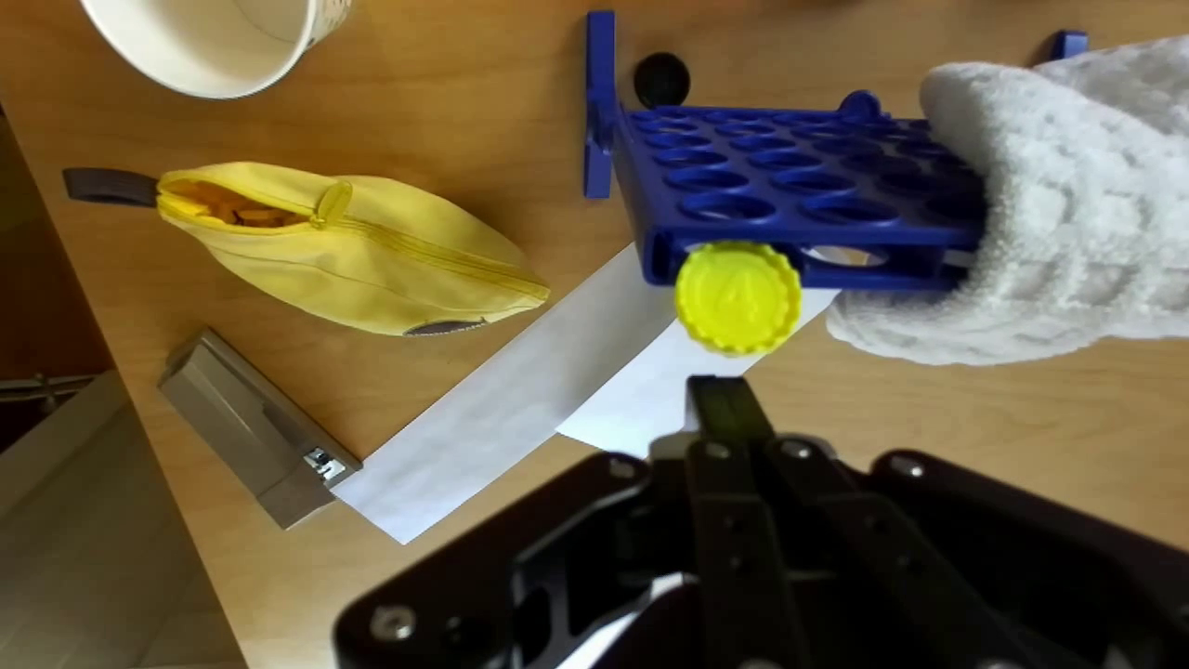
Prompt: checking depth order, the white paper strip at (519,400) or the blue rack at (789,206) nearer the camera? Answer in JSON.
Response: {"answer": "blue rack"}

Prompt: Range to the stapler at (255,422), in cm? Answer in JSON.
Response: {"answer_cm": 43.6}

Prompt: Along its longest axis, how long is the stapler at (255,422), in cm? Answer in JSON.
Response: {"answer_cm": 13.4}

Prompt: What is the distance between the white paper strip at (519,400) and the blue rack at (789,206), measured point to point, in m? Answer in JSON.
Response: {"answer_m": 0.309}

